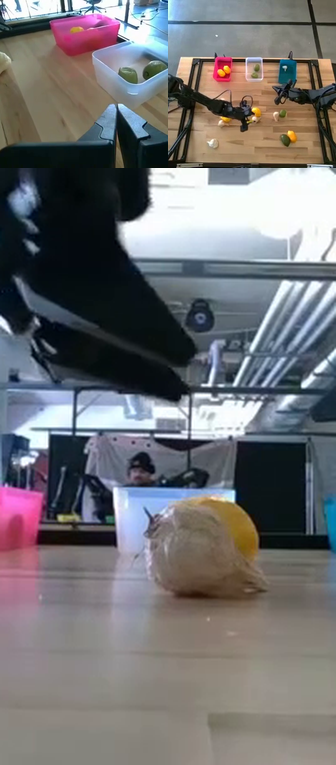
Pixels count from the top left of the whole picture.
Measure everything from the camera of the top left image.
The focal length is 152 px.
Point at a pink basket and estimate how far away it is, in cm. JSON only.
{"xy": [69, 39], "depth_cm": 38.4}
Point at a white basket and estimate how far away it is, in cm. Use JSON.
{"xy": [110, 79], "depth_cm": 27.0}
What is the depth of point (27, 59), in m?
0.400
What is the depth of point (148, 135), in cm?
6.3
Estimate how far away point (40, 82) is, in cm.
32.9
